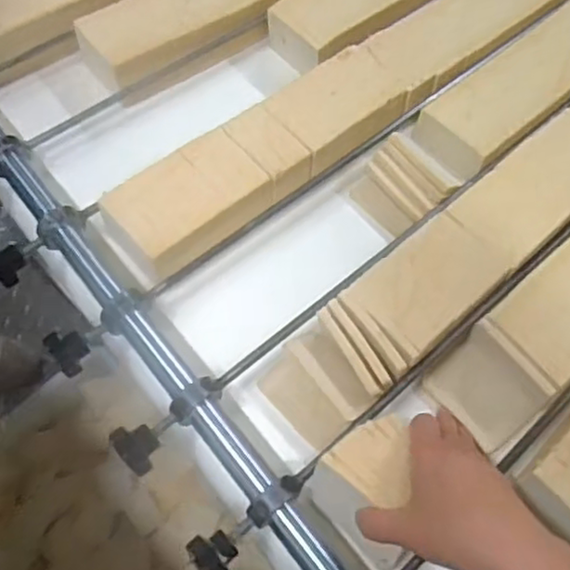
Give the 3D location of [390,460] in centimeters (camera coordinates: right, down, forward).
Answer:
(7.1, 11.7, 45.6)

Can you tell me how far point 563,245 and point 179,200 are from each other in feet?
1.042

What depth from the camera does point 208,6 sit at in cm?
66.3

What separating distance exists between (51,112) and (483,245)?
43.7 cm

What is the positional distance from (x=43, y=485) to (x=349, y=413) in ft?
3.046

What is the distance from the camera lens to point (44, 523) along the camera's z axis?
3.916 ft

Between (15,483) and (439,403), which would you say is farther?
(15,483)

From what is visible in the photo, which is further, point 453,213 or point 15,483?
point 15,483

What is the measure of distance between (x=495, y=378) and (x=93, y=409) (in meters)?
0.993

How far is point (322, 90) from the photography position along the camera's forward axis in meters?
0.607

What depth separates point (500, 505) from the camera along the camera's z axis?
1.265 ft

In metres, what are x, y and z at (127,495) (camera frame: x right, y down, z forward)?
(-0.280, 0.374, 1.248)

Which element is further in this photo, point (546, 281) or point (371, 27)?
point (371, 27)

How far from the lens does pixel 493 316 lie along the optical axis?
20.53 inches

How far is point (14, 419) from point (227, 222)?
923mm

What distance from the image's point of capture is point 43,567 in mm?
1154

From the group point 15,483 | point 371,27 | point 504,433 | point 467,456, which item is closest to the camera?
point 467,456

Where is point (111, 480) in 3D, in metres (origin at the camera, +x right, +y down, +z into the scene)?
(-0.311, 0.350, 1.257)

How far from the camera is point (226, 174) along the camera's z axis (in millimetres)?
566

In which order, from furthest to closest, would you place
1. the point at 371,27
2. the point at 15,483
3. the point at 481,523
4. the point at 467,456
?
the point at 15,483, the point at 371,27, the point at 467,456, the point at 481,523

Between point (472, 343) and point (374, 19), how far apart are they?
1.114 feet

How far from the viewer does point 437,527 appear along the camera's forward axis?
384 mm

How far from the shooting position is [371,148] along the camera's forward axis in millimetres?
627
